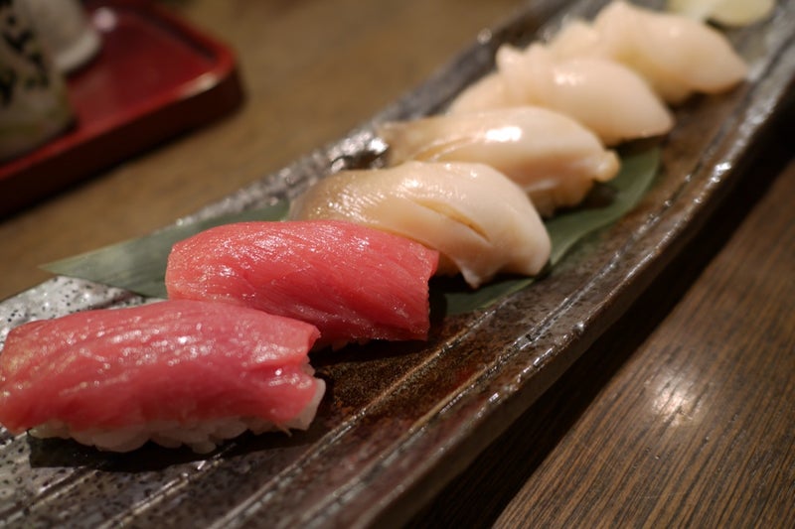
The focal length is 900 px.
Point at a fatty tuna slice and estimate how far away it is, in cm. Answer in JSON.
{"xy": [311, 276], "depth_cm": 21.6}
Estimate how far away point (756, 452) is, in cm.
21.1
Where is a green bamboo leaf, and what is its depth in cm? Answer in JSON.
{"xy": [147, 254], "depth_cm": 24.6}
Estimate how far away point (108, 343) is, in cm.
19.8
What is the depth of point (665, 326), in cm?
24.3
